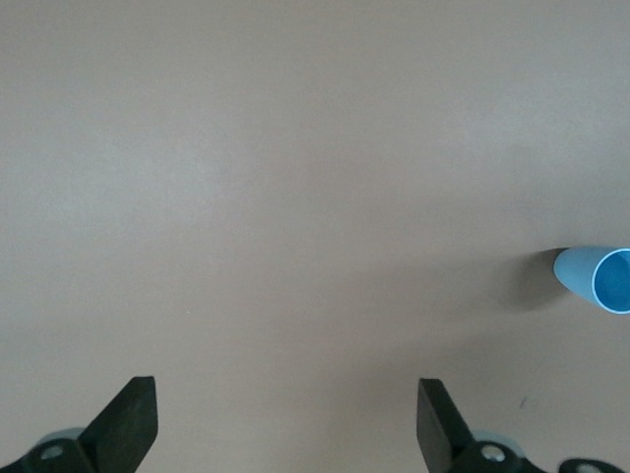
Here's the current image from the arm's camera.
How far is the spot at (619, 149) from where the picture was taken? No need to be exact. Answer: 61 cm
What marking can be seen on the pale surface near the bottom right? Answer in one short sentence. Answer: There is a small dark smudge on the surface.
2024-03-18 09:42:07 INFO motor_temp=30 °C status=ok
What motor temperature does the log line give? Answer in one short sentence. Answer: The motor temperature is 30 °C.
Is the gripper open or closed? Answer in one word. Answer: Open
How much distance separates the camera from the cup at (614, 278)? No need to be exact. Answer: 58 cm
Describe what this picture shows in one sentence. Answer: A blue cup stands on a plain, pale surface at the right edge of the view, with two dark gripper fingers at the bottom.
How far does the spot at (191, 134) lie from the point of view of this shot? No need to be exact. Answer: 59 cm
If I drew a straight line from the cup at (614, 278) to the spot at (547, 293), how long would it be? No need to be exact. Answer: 8 cm
